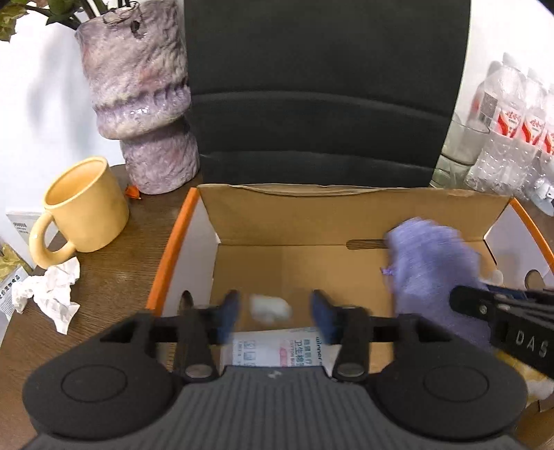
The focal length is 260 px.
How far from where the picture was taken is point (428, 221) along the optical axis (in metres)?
0.208

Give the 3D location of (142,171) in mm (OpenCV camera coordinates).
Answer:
(-166, -75, 288)

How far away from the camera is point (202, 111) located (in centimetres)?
22.2

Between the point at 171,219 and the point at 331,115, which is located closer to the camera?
the point at 331,115

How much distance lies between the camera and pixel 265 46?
0.178 metres

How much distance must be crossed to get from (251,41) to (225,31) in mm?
24

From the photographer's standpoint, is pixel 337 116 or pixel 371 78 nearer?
pixel 371 78

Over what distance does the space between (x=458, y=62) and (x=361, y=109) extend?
0.362ft

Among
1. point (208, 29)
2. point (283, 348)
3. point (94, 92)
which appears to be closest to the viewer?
point (283, 348)

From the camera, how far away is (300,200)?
8.21 inches

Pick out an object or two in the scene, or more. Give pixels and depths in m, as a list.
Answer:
- flat printed packet [277, 346]: 0.138 m
- lumpy mauve glazed vase [139, 104]: 0.217 m
- glossy yellow mug [83, 208]: 0.213 m
- blurred white cotton wad [270, 308]: 0.206 m

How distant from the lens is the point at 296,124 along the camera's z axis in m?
0.230

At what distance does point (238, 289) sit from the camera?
0.712 ft

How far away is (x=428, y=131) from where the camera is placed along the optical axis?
0.208 m

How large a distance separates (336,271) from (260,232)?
7.7 cm

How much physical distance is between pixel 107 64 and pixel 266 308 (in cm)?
27.8

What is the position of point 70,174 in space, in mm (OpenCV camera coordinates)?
(-261, -73, 247)

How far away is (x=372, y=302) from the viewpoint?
0.207 metres
